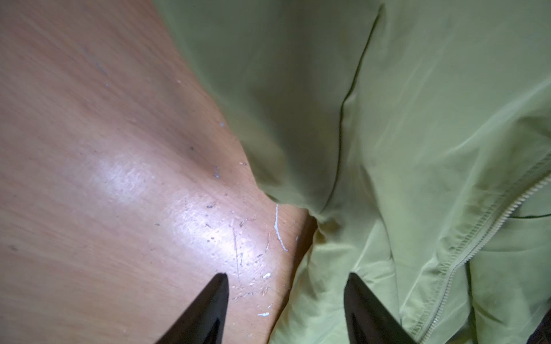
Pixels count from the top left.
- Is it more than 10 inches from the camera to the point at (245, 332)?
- No
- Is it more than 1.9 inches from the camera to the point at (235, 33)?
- Yes
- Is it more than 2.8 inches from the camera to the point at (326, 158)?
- Yes
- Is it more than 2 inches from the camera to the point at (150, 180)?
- Yes
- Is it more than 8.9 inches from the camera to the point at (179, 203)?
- No
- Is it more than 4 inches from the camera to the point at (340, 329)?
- Yes
